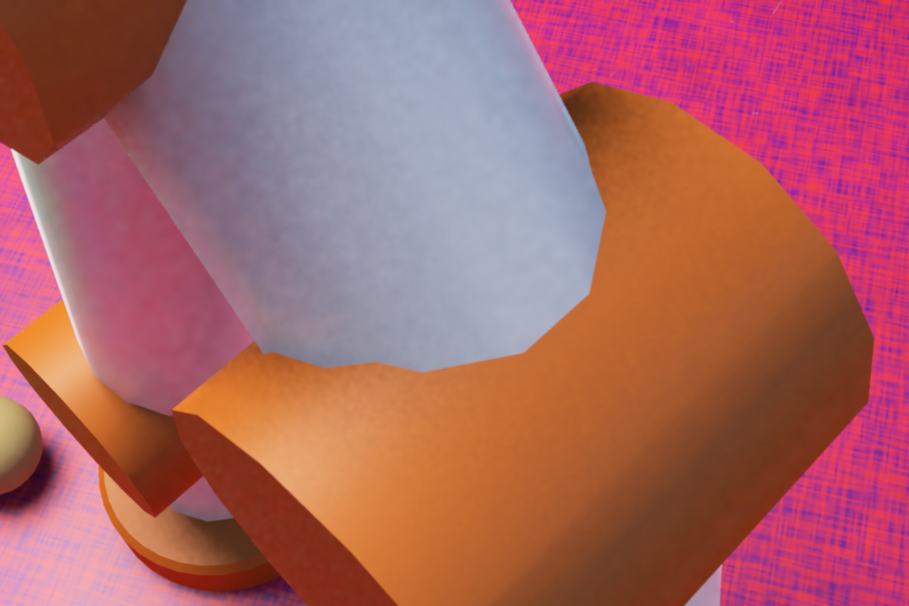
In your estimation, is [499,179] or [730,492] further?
[730,492]

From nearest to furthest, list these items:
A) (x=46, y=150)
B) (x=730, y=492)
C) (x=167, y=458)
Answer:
(x=46, y=150) < (x=730, y=492) < (x=167, y=458)

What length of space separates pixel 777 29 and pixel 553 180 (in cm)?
70.9

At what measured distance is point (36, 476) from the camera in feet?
2.40

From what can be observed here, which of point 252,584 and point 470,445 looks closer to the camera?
point 470,445

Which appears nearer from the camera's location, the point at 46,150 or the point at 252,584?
the point at 46,150

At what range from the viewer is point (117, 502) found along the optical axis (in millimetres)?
686

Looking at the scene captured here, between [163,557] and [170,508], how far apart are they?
28mm

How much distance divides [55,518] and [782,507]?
1.360ft

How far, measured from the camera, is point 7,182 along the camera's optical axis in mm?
843

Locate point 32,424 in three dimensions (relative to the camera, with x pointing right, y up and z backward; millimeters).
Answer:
(-239, -69, -709)

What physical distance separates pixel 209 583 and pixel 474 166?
19.94 inches

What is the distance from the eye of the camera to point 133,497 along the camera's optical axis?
0.60m

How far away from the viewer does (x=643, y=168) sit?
0.26m

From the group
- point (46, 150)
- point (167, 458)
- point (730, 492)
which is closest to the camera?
point (46, 150)

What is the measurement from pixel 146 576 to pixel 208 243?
0.51 meters

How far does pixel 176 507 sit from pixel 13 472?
9.9 cm

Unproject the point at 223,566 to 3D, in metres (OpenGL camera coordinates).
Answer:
(-0.123, -0.140, -0.666)

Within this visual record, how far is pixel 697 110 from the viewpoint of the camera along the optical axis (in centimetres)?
85.8

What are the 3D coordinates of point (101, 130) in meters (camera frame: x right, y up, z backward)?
(-0.081, 0.040, -0.287)

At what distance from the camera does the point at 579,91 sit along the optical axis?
280mm

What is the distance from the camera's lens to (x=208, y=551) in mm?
670

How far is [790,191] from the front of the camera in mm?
821
